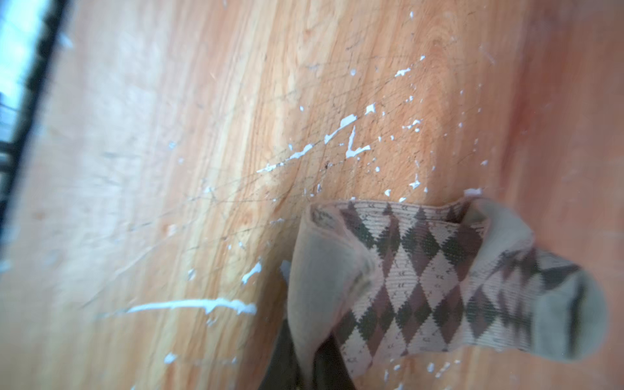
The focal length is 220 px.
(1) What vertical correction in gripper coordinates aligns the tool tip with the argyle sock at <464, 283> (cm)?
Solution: It's 3 cm down in the gripper's frame.
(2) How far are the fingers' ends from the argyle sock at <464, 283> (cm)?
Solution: Around 12 cm, I'd say.
